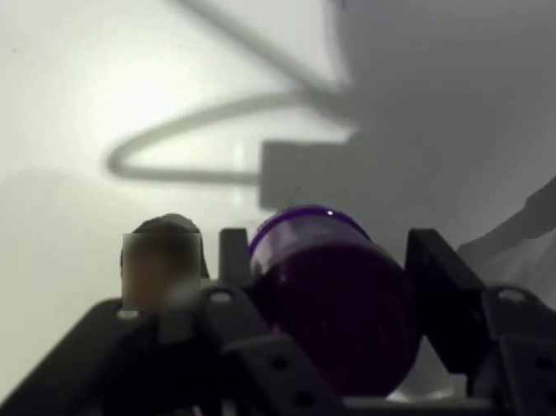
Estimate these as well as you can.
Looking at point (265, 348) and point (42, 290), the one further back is point (42, 290).
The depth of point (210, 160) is 25 cm.
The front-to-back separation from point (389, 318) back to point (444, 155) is 10 cm.
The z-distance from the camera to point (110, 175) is 25 cm.
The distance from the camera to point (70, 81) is 24 cm.
